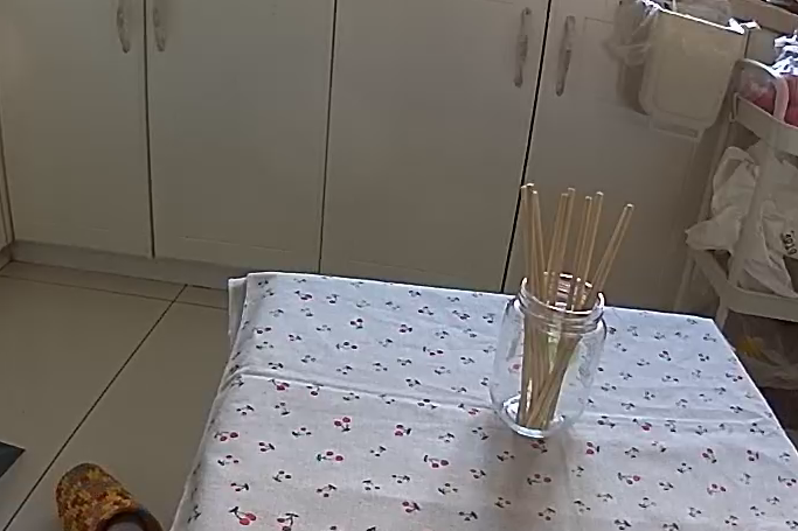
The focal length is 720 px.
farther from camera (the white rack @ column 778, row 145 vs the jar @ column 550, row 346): The white rack
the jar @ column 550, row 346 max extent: 13.4 centimetres
